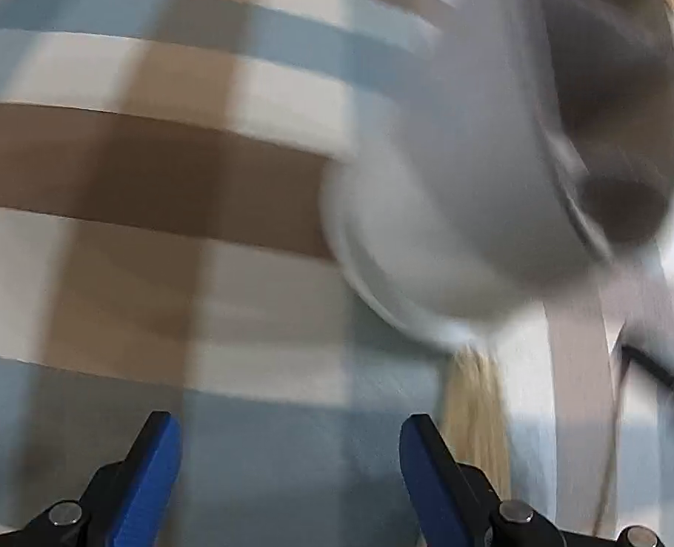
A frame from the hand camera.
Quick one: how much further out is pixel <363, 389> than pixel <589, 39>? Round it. 7 centimeters farther.
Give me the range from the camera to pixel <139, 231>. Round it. Around 19 centimeters.
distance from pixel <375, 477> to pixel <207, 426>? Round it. Just about 7 centimeters.
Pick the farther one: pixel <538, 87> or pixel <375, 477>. Pixel <375, 477>.
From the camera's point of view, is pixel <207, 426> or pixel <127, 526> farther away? The farther one is pixel <207, 426>.
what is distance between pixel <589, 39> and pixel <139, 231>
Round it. Looks like 19 centimeters.
